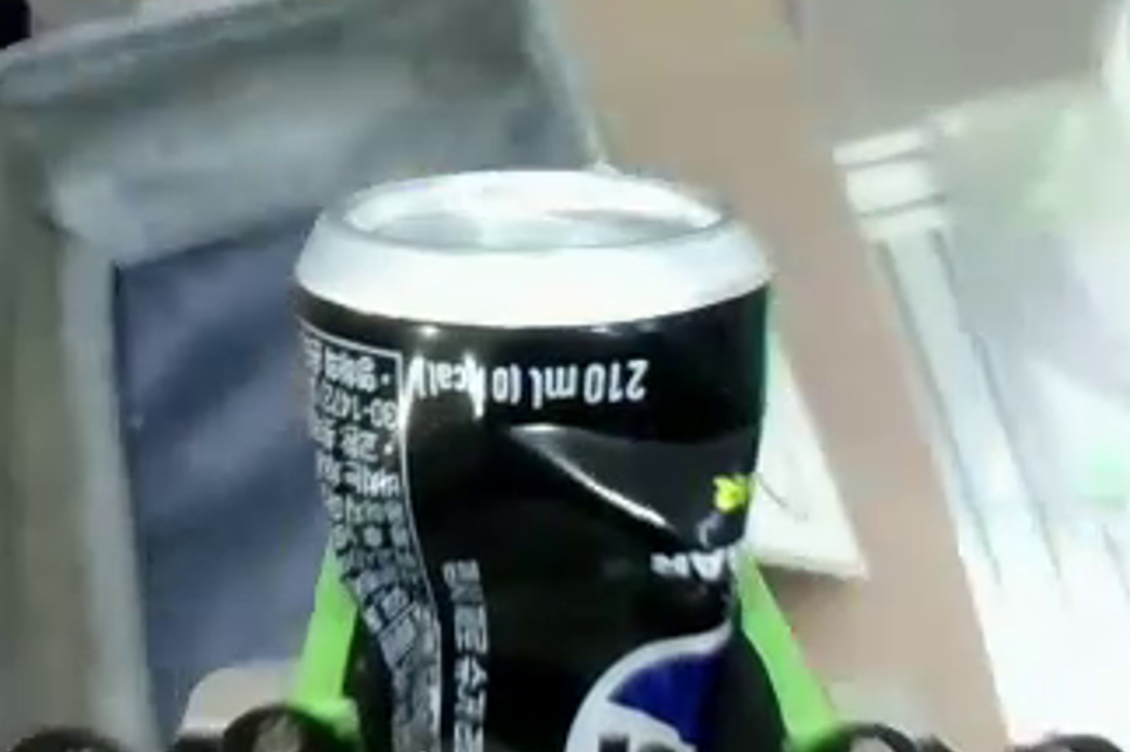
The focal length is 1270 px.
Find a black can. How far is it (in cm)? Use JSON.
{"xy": [537, 344], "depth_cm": 11.0}
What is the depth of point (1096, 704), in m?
0.497
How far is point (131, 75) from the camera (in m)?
0.463
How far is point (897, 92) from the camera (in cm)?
145.8
